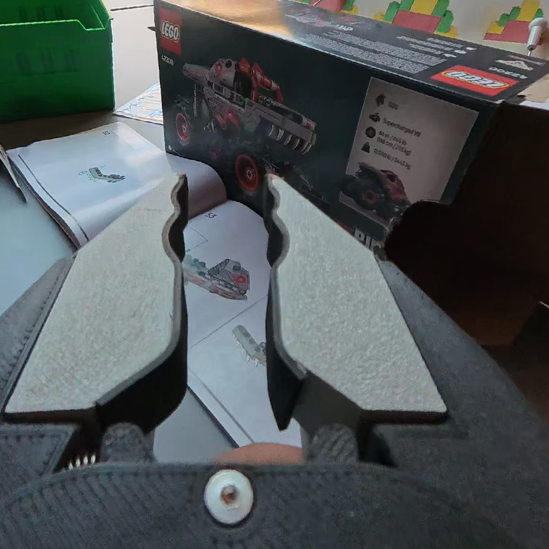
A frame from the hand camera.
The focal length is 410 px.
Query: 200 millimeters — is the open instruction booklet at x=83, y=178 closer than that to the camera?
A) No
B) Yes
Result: A
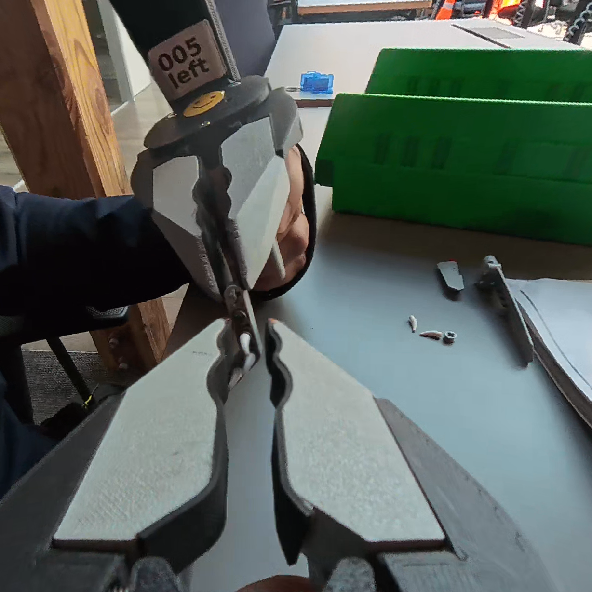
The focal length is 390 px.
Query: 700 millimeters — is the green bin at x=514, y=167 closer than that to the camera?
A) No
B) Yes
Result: B
